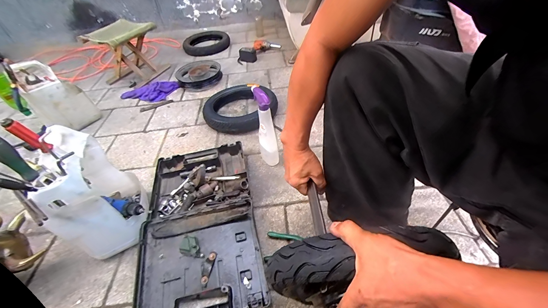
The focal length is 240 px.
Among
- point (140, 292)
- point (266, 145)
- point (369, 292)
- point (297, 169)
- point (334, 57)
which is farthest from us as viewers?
point (266, 145)

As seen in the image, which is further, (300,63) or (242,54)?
(242,54)

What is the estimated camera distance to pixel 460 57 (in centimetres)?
38.1

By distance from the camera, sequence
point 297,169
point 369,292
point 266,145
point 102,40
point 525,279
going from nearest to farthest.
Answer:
point 525,279, point 369,292, point 297,169, point 266,145, point 102,40

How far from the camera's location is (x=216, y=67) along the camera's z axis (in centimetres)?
148.0

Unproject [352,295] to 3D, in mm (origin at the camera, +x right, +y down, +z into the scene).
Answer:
(102, 183, 313)

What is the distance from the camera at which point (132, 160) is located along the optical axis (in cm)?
99.8

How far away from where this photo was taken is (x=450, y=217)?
713mm

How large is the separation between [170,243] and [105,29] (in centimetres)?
123.3

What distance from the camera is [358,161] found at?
470 mm

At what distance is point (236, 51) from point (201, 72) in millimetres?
423

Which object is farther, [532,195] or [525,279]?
[532,195]

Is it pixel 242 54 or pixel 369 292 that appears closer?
pixel 369 292

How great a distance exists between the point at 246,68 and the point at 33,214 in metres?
1.28

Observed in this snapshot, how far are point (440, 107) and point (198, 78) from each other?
1273mm

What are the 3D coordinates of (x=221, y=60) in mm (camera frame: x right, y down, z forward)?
(-351, -619, 1611)

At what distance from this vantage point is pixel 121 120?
1.22 metres

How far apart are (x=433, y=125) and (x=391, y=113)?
0.204 ft

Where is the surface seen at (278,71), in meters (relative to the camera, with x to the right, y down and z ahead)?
(0.024, -0.504, 1.472)

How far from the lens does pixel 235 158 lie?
0.96 m

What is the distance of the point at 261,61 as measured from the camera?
5.183 ft

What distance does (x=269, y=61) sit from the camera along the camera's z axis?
1.57 meters

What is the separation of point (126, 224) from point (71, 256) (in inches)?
8.95
